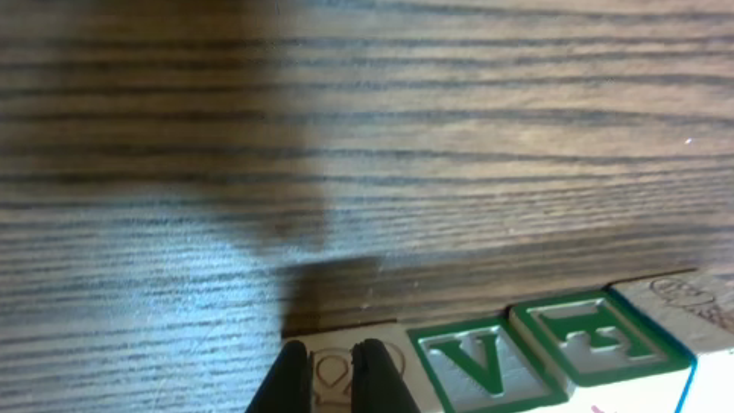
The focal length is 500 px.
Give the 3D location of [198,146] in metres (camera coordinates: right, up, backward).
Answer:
(-0.033, 0.012, -0.094)

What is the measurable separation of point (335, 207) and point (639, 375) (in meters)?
0.076

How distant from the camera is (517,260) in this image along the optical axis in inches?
5.07

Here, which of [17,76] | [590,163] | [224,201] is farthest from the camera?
[590,163]

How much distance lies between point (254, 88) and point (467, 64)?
43 mm

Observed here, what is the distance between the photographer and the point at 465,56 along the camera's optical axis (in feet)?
0.330

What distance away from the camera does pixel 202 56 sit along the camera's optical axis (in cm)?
8.7

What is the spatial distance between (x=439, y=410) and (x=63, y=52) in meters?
0.099

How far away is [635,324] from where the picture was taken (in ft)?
0.420

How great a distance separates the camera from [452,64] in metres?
0.101

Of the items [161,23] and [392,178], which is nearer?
[161,23]

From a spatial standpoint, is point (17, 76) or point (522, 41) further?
point (522, 41)

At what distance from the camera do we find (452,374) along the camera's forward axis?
115 mm

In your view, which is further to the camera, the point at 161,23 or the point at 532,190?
the point at 532,190

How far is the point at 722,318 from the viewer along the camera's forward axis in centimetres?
12.7

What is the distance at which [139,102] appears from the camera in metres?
0.087

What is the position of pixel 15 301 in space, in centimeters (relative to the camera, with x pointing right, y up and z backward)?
(-7.4, -2.0, -9.8)

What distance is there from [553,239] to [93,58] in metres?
0.111

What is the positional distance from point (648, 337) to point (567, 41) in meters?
0.073

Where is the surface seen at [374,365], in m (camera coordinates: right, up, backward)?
(0.001, -0.026, -0.082)

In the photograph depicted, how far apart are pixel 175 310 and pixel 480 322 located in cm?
7.7

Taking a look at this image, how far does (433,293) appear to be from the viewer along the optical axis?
127mm

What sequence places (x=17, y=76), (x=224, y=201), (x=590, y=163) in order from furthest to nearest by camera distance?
(x=590, y=163), (x=224, y=201), (x=17, y=76)
